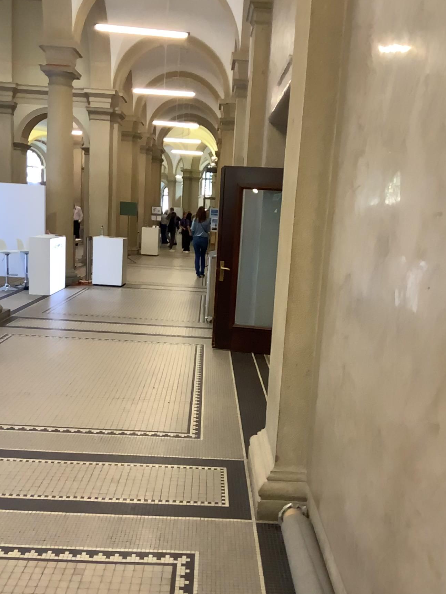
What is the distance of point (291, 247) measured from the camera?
2.99 meters

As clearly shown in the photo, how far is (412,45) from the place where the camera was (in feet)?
5.69

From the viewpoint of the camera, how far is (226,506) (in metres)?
3.10

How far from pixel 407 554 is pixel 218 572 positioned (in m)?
1.25

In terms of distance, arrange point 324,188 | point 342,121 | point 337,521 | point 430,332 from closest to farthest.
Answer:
point 430,332, point 337,521, point 342,121, point 324,188

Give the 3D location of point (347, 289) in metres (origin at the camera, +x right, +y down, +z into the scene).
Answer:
(0.54, -0.03, 2.35)

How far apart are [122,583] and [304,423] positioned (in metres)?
1.21

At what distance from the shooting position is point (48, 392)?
468 centimetres

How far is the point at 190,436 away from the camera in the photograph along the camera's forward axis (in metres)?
4.00

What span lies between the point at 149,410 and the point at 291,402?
5.51ft

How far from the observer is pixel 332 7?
2711mm

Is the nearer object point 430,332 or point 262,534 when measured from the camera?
point 430,332

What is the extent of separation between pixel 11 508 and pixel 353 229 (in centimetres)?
227

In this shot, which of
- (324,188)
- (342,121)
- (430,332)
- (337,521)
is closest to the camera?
(430,332)

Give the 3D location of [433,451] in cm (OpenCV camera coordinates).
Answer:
(54, 40, 140)

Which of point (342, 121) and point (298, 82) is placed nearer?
point (342, 121)

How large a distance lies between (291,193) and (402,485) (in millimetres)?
1745

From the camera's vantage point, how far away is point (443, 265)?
1.43 meters

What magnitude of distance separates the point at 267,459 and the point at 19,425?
6.36 ft

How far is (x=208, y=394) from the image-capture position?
4845 mm

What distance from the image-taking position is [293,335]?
10.1ft

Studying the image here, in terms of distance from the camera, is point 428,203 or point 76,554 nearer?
point 428,203

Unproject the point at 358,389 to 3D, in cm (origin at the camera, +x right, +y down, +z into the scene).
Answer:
(52, 36, 211)
